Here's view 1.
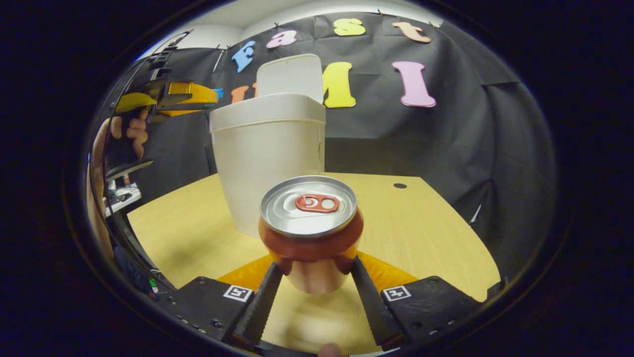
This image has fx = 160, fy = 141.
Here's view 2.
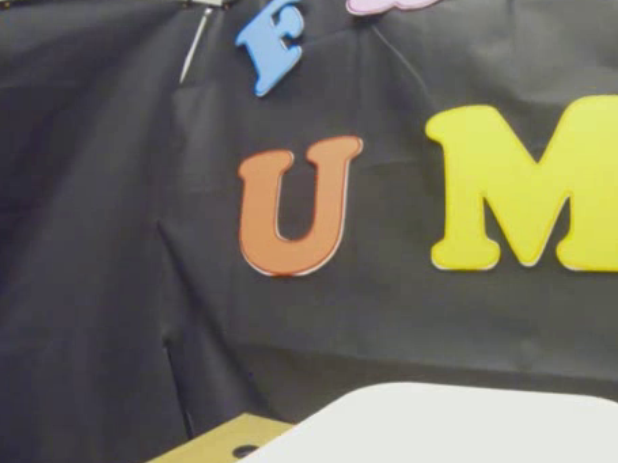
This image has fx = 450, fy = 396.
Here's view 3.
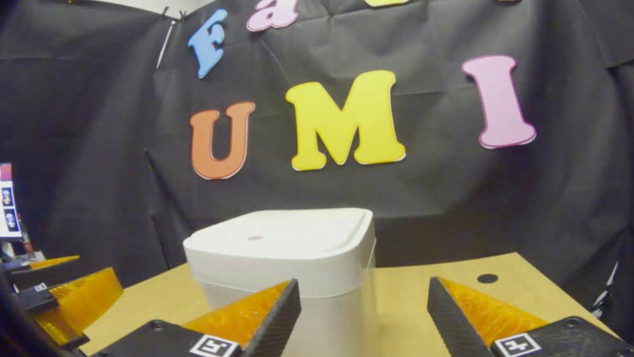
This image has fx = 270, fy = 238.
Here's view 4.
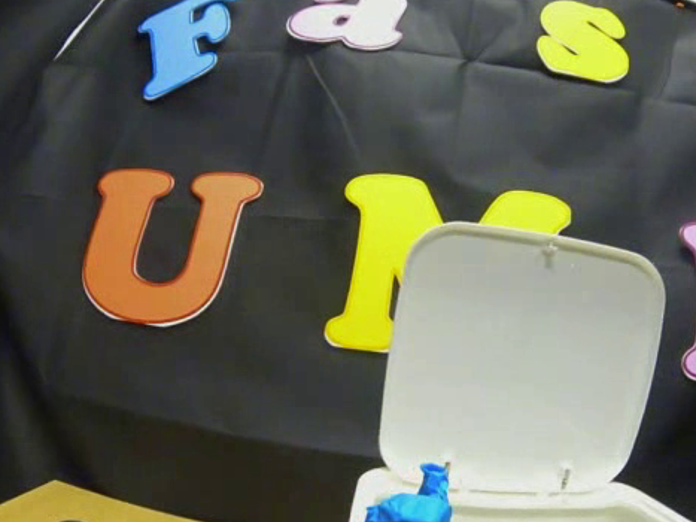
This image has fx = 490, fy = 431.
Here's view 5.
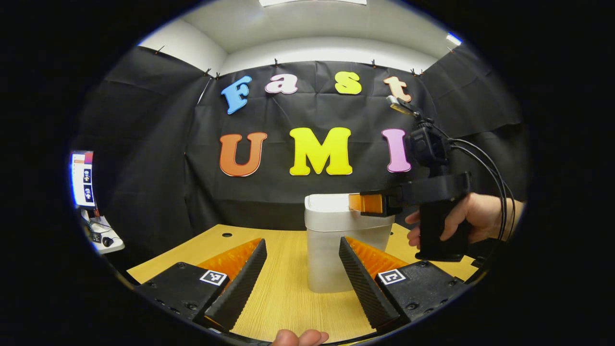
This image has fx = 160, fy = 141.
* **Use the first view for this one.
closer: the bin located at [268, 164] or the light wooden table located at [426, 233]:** bin
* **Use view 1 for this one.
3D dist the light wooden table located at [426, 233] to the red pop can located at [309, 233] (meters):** 0.342
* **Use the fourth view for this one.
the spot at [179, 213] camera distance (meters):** 0.717
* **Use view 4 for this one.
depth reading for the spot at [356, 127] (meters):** 0.732
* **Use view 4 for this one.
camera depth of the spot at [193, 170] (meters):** 0.734
